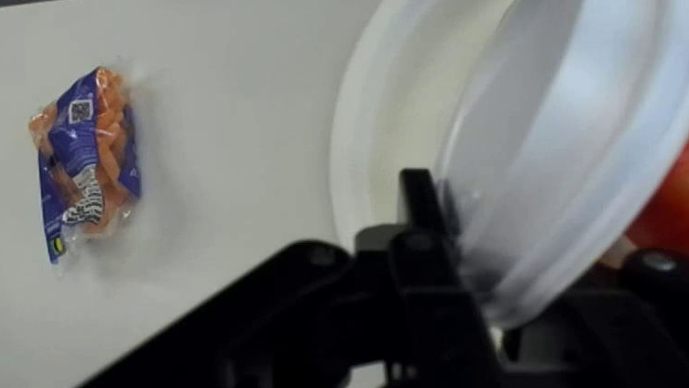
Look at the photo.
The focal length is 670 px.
What distance separates pixel x=585, y=83 from the camera?
[a] 222 mm
[b] 28 mm
[c] 111 mm
[d] 56 mm

c

So how far away from us is pixel x=611, y=198 in this picture?
[a] 237 mm
[b] 51 mm
[c] 110 mm

c

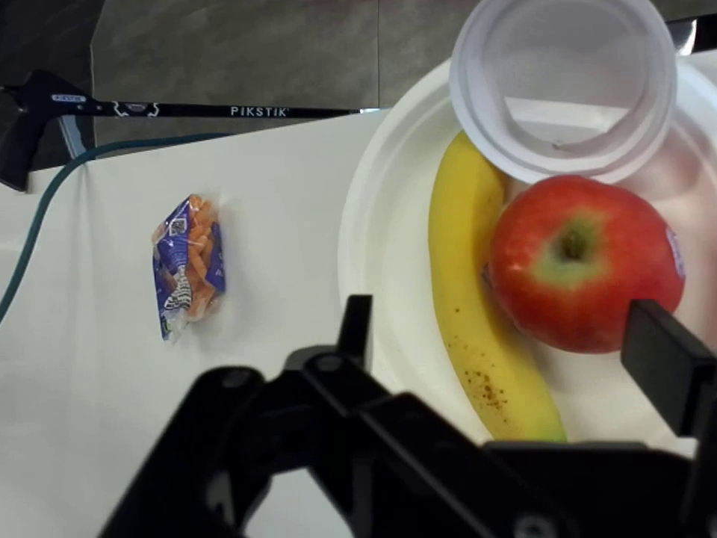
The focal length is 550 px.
What distance separates pixel x=261, y=243 from the camera?
[a] 805 mm
[b] 416 mm
[c] 1559 mm
[d] 3018 mm

b

So how far away from us is pixel x=684, y=78 in this picture?
[a] 203 mm
[b] 725 mm
[c] 383 mm

a

